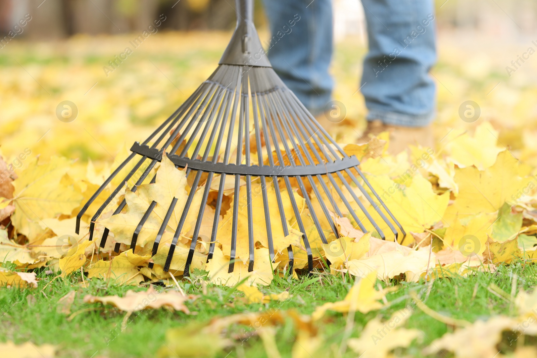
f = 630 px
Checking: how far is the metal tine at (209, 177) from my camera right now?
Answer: Estimated at 76.3 centimeters.
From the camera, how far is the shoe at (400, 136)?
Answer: It's 114.4 centimeters away.
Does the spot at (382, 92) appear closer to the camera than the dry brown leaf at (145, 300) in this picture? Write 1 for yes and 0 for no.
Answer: 0
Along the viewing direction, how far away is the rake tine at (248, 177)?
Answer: About 76.9 centimeters.
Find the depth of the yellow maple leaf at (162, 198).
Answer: Estimated at 75.3 centimeters.
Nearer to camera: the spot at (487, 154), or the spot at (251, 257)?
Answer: I'd say the spot at (251, 257).
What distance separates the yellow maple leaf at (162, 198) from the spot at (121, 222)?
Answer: Roughly 5.6 centimeters.
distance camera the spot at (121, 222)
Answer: 73.9 centimeters from the camera.
